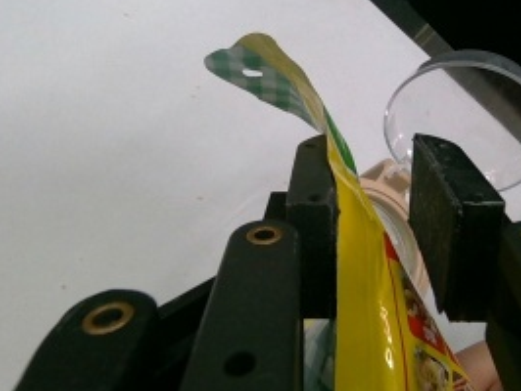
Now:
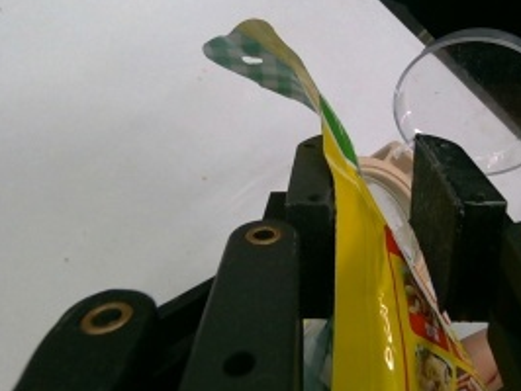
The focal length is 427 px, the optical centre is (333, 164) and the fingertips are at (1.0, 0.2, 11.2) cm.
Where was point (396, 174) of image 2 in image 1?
[389, 194]
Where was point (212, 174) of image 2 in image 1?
[208, 194]
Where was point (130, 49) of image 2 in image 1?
[127, 63]
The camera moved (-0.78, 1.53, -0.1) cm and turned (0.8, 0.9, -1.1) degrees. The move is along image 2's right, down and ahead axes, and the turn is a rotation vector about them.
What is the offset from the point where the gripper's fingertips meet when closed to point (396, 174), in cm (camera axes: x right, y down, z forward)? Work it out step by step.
Match in image 1: (389, 194)
Lens distortion: small
With the camera's turn undone = (389, 194) rotated by (-0.8, -0.9, 1.1) degrees = (382, 201)
Shift in y = 201 − 174 = 27 px
Pixels from centre = 201 − 164 = 37 px
Depth = (focal length × move down − pixels from centre × move ahead) ÷ shift = (427 × 1.53 − 37 × (-0.1)) ÷ 27 = (653.31 − (-3.7)) ÷ 27 = 657.01 ÷ 27 = 24.3 cm
Right of the camera = (x − centre x) × depth ÷ focal length = (396 − 333) × 24.3 ÷ 427 = 3.6 cm
Down from the camera = (y − centre y) × depth ÷ focal length = (174 − 164) × 24.3 ÷ 427 = 0.6 cm
From the fingertips = (right, down, depth) − fingertips = (3.6, 0.6, 24.3) − (1.0, 0.2, 11.2) = (2.6, 0.4, 13.1) cm
Is that point where the fingertips would close? no
